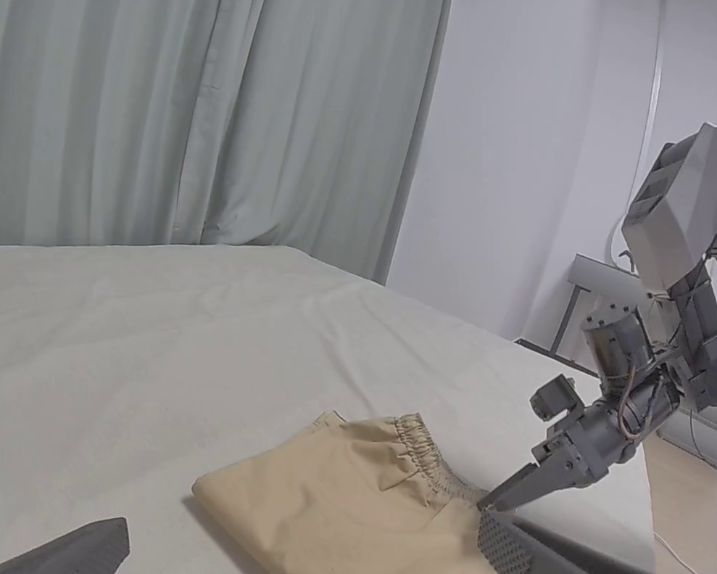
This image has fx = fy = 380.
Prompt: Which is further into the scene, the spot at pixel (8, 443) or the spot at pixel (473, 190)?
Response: the spot at pixel (473, 190)

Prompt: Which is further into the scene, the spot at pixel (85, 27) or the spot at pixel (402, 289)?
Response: the spot at pixel (402, 289)

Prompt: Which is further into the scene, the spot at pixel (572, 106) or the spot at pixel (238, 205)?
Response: the spot at pixel (572, 106)

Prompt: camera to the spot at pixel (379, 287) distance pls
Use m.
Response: 1.39 m

